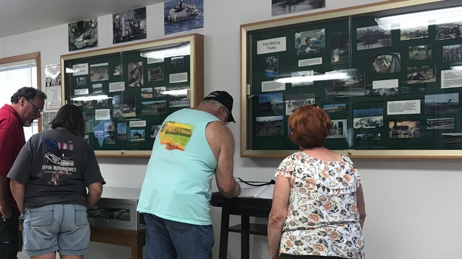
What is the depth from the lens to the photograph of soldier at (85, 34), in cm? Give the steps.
Edges: (83, 20), (83, 49)
Physical size parallel to the image plane ~ 25.0 cm
Size in pixels = 49 - 20 = 29 px
Focal length ~ 510 px
Depth = focal length * physical size / size in pixels = 510 * 25.0 / 29 = 439.7 cm
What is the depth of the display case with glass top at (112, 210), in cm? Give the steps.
Edges: (88, 217), (142, 217)
Physical size parallel to the image plane ~ 35.7 cm
Size in pixels = 142 - 88 = 54 px
Depth = focal length * physical size / size in pixels = 510 * 35.7 / 54 = 337.2 cm
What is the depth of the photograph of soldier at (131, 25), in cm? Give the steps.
Edges: (145, 7), (113, 43)
Physical size parallel to the image plane ~ 38.7 cm
Size in pixels = sqrt((145 - 113)**2 + (43 - 7)**2) = 48 px
Depth = focal length * physical size / size in pixels = 510 * 38.7 / 48 = 411.2 cm
